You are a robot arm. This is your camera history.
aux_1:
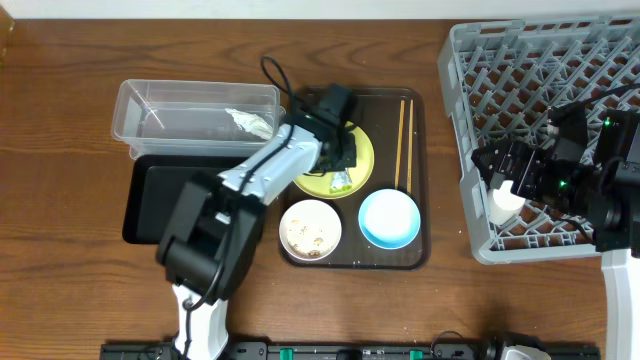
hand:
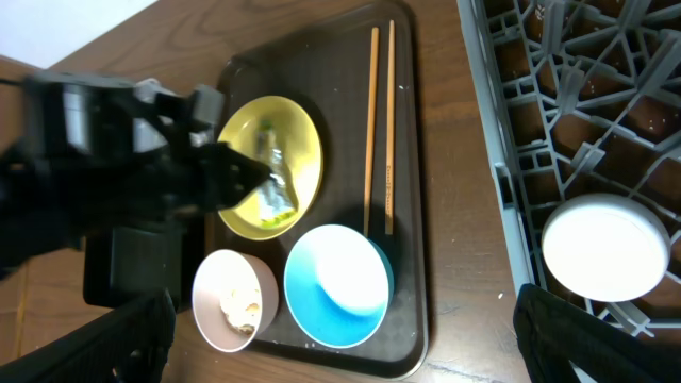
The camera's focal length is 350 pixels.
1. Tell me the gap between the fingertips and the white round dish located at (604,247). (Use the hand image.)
About 17.9 cm
